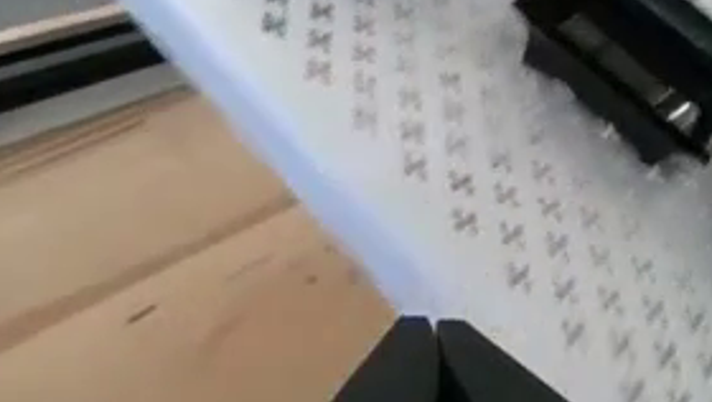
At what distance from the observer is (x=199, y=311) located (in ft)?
1.029

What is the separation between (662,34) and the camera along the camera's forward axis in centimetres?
22.1

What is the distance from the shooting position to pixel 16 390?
270mm

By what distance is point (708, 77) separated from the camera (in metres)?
0.217

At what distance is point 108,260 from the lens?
0.313 metres

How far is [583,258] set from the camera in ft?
0.585

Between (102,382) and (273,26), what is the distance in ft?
0.504

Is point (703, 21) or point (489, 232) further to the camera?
point (703, 21)

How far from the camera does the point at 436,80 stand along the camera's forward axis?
0.655 feet

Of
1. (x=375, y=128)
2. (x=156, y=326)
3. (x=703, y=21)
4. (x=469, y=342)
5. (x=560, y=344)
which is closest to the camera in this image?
(x=469, y=342)

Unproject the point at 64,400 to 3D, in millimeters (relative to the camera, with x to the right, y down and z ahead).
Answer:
(-97, 66, 274)

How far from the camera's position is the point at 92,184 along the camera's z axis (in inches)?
13.12

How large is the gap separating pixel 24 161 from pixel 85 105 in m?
0.041

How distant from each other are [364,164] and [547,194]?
0.149 feet

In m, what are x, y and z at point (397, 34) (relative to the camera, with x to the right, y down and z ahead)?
(0.011, -0.041, 0.206)

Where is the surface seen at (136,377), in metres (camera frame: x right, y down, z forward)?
(-0.077, 0.062, 0.288)

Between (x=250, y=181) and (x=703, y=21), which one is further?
(x=250, y=181)

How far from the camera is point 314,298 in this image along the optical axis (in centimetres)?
33.7

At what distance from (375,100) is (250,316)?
15.7 cm

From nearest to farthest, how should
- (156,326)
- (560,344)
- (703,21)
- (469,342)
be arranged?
(469,342)
(560,344)
(703,21)
(156,326)

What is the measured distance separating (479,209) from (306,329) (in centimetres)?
16.5

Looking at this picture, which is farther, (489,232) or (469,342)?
(489,232)

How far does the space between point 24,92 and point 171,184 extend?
0.228ft
